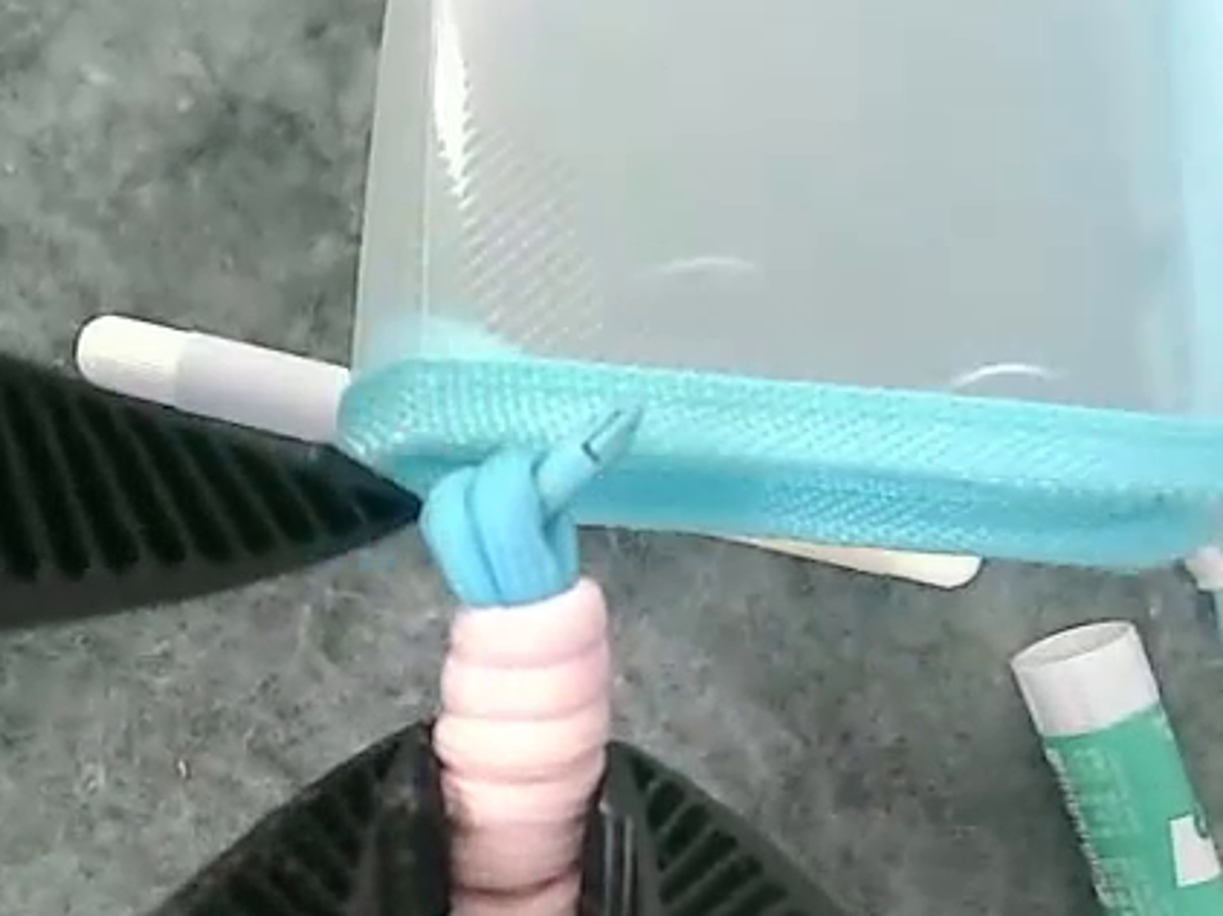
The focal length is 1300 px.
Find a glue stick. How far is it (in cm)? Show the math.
Location: (1149, 859)
Edges: (1098, 901), (1218, 857)
Span in pixels = sqrt((1218 - 1098)^2 + (901 - 857)^2) = 128 px
Real span: about 1.9 cm
Depth = focal length * real span / span in pixels = 1300 * 1.9 / 128 = 19.3 cm
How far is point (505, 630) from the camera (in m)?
0.12
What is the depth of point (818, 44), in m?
0.21
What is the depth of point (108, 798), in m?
0.20
